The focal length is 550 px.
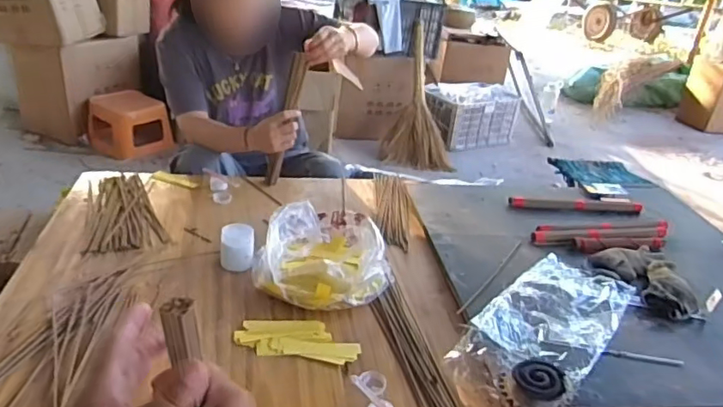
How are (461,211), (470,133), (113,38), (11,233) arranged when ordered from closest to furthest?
(461,211)
(11,233)
(113,38)
(470,133)

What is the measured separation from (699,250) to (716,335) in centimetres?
29.4

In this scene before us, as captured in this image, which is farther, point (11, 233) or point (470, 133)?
point (470, 133)

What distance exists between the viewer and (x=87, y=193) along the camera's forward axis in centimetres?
111.4

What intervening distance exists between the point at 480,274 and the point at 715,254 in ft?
1.74

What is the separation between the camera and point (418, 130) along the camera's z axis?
2.46 m

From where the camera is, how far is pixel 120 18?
2.26 m

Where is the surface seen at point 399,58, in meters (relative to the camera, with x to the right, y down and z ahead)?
(0.171, -0.648, 2.466)

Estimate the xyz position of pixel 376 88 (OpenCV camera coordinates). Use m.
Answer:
(0.070, -0.538, 2.564)

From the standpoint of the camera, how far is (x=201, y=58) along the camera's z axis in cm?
133.1

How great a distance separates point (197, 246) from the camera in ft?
3.23

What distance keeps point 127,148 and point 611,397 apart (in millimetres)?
1961

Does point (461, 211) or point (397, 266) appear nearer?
point (397, 266)

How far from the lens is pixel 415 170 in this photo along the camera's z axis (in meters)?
2.43

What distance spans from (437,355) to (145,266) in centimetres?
49.5

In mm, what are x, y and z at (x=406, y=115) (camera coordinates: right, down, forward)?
(202, -395, 2470)

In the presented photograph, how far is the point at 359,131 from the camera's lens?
8.833 ft

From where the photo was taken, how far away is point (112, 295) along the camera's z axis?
83.1 centimetres

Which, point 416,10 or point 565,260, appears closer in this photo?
point 565,260

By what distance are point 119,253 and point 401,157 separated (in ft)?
5.49

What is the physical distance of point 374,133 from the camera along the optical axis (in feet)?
8.68

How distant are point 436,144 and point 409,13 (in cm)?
59.2

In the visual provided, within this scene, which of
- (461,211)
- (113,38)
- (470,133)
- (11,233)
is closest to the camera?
(461,211)
